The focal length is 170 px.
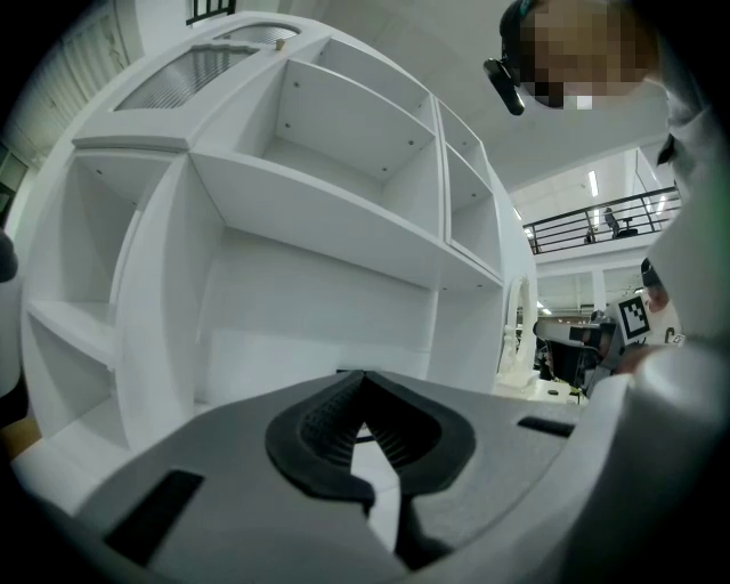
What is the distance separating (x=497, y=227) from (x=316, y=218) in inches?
20.66

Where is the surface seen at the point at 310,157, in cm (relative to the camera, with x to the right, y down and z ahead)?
(-16.0, -39.1, 42.3)

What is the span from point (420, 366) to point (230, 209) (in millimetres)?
697

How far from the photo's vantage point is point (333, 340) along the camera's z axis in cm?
45.1

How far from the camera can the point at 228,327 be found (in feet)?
1.105

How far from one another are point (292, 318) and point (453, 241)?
1.314 ft

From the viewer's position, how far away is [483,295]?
18.25 inches

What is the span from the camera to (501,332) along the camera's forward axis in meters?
0.394

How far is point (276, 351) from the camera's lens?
383 millimetres

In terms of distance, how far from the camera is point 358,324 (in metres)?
0.489

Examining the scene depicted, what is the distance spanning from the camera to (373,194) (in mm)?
513

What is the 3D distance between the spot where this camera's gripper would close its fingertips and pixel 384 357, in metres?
0.442

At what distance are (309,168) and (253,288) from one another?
365mm

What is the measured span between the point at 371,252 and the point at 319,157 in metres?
0.356

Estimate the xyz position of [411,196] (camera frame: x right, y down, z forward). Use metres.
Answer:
(0.112, -0.228, 0.383)

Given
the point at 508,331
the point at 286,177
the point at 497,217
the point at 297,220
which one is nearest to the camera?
the point at 286,177

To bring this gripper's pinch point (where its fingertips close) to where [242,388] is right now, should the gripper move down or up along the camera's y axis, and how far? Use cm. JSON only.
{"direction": "down", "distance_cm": 18.4}

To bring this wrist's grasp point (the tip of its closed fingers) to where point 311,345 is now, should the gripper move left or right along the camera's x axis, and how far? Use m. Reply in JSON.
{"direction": "left", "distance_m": 0.145}

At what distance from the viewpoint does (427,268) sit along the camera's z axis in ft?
1.337

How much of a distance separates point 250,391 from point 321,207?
17.31 inches

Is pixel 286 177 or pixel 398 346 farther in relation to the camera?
pixel 398 346

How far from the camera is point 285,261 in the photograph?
40.6 centimetres

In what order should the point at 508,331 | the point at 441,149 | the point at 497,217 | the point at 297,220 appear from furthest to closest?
the point at 508,331, the point at 497,217, the point at 441,149, the point at 297,220

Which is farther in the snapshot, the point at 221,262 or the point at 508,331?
the point at 508,331

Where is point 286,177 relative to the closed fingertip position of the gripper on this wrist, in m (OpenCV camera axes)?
(-0.099, -0.186, 0.061)

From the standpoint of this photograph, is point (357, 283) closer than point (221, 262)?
No

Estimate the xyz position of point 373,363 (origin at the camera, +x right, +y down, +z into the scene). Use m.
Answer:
(0.026, 0.222, 0.499)
